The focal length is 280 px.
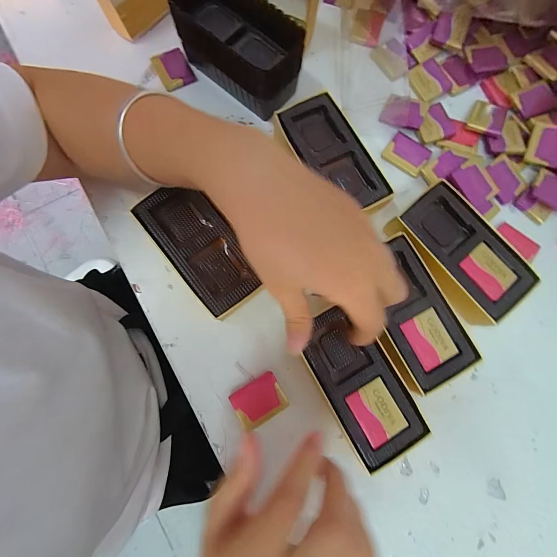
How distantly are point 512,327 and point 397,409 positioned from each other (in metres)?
0.14

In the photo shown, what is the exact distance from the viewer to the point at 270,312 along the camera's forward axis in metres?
0.24

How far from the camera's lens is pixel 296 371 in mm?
240

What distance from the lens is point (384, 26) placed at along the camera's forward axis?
306 millimetres

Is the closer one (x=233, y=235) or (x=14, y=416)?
(x=233, y=235)

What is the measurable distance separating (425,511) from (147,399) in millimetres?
266

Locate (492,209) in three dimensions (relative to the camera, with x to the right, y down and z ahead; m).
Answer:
(0.199, -0.064, 0.265)

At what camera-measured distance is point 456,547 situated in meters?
0.22

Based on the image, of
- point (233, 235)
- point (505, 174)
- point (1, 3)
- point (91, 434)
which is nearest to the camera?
point (233, 235)

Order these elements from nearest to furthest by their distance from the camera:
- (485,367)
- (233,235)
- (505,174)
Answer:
1. (233,235)
2. (485,367)
3. (505,174)

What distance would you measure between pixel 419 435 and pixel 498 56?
37.3 centimetres

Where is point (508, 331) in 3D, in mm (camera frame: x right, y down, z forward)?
(203, 47, 251)

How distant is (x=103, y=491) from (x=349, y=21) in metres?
0.49

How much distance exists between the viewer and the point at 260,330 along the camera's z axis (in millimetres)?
244

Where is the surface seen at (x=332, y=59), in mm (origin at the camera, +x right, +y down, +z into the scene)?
(57, -231, 300)

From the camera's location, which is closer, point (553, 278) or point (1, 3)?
point (553, 278)

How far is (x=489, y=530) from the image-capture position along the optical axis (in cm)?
21.9

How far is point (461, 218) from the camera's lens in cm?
23.6

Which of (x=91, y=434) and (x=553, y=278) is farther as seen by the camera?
(x=553, y=278)

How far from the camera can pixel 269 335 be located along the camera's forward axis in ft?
0.80

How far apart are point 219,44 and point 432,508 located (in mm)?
409

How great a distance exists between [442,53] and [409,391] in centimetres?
33.8

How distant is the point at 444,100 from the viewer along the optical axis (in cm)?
28.9
